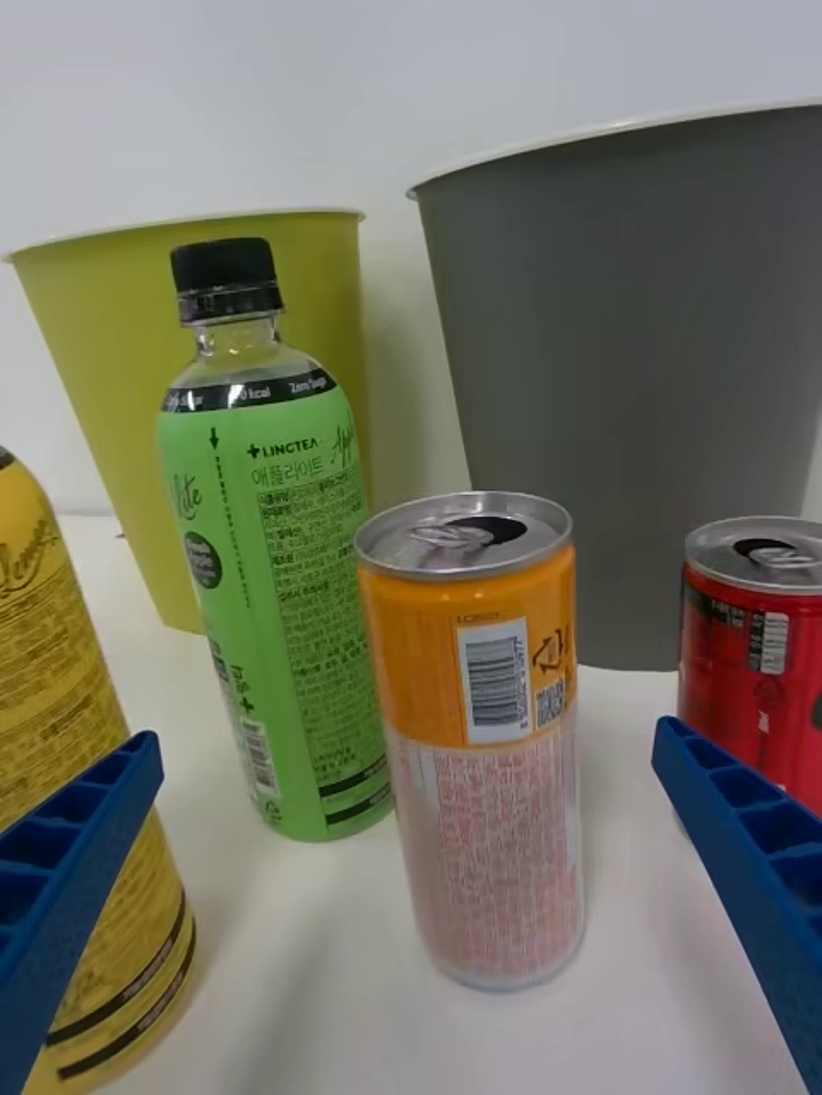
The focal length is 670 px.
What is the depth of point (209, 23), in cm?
44.1
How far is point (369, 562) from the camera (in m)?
0.15
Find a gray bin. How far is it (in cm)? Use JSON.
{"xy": [649, 339], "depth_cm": 25.5}
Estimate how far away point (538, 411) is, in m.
0.29
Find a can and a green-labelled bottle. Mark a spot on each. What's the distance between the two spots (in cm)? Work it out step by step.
Can: at (471, 628), depth ~ 14.2 cm
Green-labelled bottle: at (261, 466), depth ~ 19.3 cm
Difference in the image plane ~ 6.9 cm
Depth difference = 19.3 - 14.2 = 5.1 cm
Total distance = sqrt(difference in the image plane**2 + depth difference**2) = sqrt(6.9**2 + 5.1**2) = 8.6 cm
